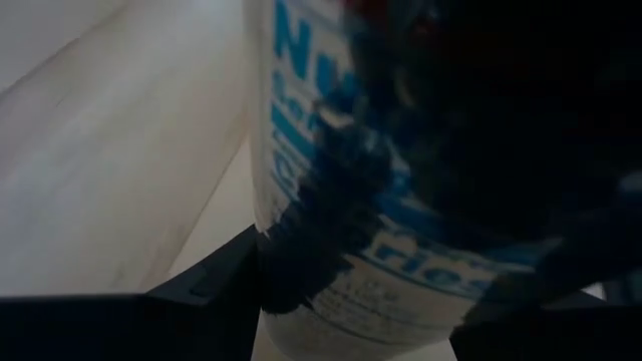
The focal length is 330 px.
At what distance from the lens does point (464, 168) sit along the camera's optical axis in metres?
0.046

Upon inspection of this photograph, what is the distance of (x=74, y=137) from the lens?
0.572 feet

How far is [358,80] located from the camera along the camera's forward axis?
45 mm

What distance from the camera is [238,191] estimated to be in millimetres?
172

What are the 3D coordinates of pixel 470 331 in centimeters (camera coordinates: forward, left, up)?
(7.6, -3.5, -3.5)

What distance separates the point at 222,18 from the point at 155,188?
0.535ft

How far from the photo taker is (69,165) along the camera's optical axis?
164 millimetres

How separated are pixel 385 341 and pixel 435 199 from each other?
0.051 metres

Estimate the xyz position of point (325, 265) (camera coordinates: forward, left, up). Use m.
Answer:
(0.067, 0.000, -0.017)

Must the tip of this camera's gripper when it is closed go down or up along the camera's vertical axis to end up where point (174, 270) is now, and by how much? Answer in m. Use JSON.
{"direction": "down", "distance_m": 0.019}

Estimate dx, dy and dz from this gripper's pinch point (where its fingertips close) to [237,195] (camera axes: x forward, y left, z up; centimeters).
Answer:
(6.1, 5.5, 1.3)

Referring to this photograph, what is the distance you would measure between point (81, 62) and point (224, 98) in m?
0.095

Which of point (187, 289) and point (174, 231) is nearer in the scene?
point (187, 289)

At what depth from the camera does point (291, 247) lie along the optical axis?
7.1 centimetres

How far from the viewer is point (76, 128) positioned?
6.99 inches

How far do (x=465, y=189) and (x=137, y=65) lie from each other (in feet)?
0.764

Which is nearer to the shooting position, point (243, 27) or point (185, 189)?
point (185, 189)

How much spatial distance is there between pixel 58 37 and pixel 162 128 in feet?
0.368

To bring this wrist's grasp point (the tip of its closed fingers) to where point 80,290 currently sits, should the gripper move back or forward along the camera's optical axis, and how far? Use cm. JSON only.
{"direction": "forward", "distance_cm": 2.4}

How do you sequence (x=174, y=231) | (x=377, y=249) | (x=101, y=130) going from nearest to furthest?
1. (x=377, y=249)
2. (x=174, y=231)
3. (x=101, y=130)

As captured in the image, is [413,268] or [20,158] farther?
[20,158]

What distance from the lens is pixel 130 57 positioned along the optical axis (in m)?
0.216

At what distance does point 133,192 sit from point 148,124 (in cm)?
4.6

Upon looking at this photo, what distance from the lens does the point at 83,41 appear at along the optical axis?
0.218m

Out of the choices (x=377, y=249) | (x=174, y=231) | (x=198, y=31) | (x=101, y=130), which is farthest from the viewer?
(x=198, y=31)

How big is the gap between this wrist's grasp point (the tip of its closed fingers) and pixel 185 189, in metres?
0.101

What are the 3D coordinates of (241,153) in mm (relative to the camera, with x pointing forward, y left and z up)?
(185, 47, 17)
